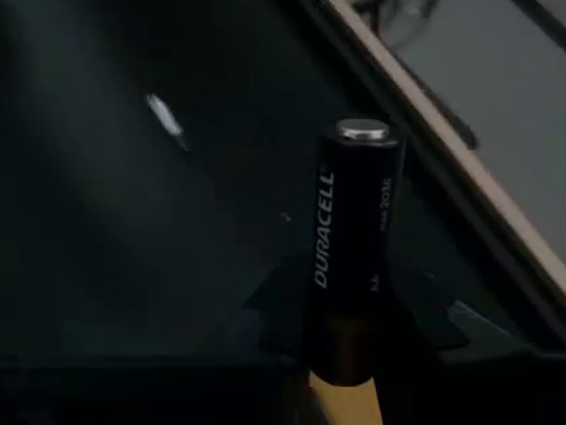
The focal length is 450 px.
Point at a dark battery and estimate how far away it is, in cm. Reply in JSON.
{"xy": [360, 148], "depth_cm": 7.0}
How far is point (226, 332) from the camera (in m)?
0.065
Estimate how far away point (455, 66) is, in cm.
134.2
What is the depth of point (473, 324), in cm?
6.6
